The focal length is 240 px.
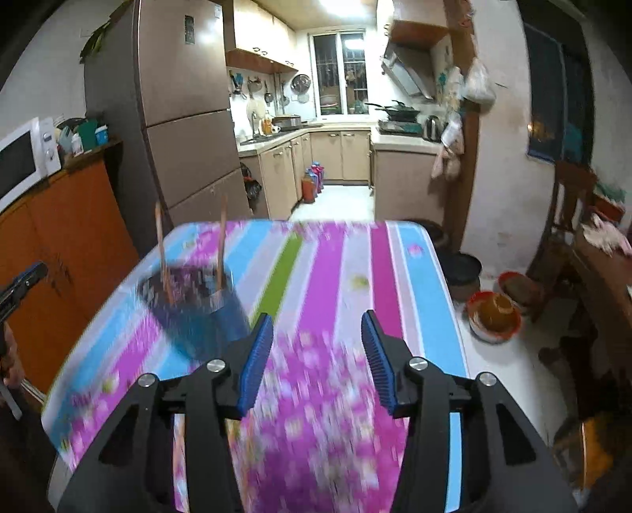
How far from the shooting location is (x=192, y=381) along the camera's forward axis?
0.213 ft

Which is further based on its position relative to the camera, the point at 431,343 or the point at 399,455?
the point at 431,343

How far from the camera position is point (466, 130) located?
1000 mm

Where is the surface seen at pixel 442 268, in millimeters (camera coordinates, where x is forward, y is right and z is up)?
(1314, 744, -43)

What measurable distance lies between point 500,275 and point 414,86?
1.791 meters

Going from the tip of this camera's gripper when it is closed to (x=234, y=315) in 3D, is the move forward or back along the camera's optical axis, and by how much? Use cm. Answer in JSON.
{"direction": "forward", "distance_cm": 13.7}

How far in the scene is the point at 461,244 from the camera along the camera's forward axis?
4.410 feet

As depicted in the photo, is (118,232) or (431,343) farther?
(118,232)

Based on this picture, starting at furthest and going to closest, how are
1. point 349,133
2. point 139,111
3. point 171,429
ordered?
point 349,133, point 139,111, point 171,429

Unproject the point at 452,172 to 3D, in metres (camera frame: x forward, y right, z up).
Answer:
(1.170, 0.768, 0.506)

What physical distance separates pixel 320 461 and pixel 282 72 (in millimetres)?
3676

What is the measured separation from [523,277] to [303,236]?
5.071ft

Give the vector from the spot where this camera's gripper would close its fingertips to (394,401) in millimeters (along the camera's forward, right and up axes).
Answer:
(-65, 23, -8)

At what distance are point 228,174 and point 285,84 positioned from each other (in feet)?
8.313

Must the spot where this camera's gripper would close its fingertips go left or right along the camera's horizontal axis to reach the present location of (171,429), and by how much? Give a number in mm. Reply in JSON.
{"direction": "left", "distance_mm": 52}

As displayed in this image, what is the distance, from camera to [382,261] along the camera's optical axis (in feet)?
1.621

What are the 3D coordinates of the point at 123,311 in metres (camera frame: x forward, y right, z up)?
(0.417, -0.451, -0.117)

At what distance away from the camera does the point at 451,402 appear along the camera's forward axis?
6.2 centimetres

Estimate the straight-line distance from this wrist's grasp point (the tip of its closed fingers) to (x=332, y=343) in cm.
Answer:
23.4

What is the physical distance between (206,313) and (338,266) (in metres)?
0.304

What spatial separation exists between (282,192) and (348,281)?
1.826m

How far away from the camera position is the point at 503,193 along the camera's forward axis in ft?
3.561

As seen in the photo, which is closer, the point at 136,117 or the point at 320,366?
the point at 320,366

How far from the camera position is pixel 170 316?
24.9 cm

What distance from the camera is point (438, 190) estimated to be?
57.66 inches

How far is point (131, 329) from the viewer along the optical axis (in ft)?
1.233

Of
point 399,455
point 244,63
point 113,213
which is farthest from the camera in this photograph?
point 244,63
